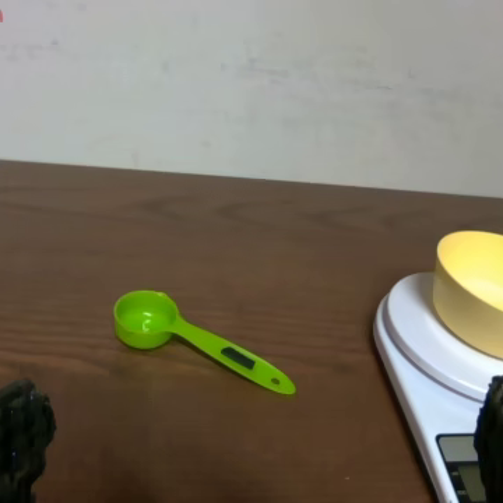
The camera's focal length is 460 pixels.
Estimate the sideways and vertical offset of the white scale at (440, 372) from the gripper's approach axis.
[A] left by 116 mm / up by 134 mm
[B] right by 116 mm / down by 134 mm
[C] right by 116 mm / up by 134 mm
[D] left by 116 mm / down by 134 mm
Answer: B
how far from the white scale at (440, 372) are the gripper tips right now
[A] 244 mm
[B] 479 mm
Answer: A
